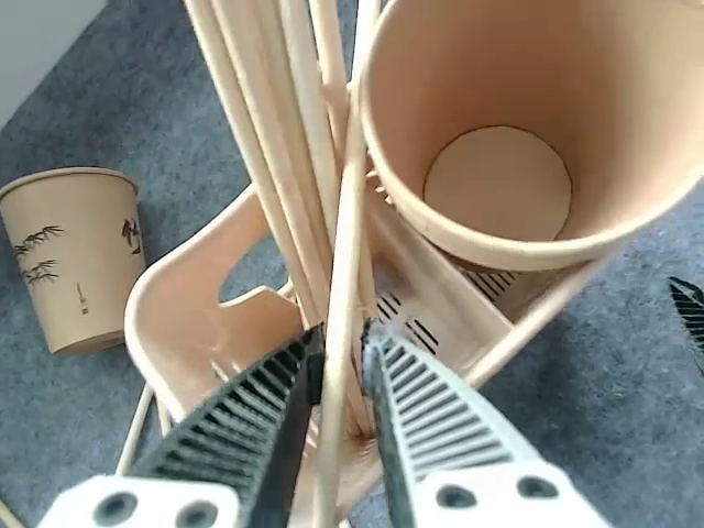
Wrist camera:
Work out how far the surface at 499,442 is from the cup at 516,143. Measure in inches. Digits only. 5
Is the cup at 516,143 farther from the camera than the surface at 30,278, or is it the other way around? surface at 30,278
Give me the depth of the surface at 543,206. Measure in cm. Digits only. 18
